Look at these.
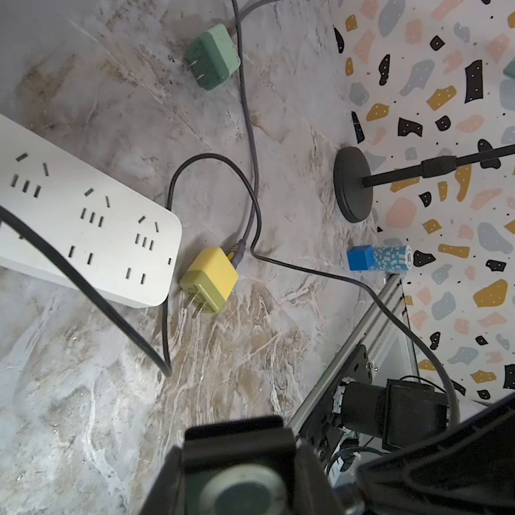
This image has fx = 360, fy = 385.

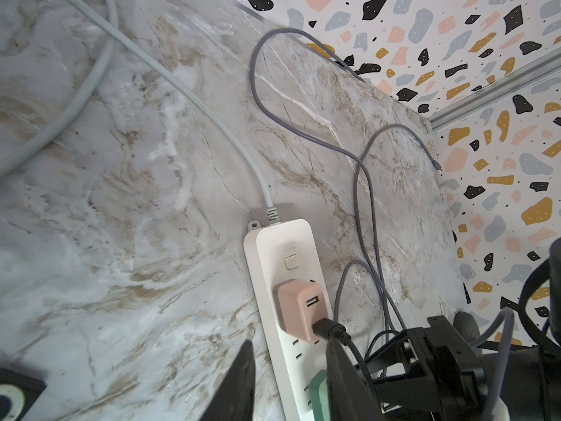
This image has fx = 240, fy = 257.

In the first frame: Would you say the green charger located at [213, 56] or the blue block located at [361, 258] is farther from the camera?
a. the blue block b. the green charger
a
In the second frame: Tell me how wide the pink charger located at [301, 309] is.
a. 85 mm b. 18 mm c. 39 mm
c
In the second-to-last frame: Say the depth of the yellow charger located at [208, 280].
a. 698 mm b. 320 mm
b
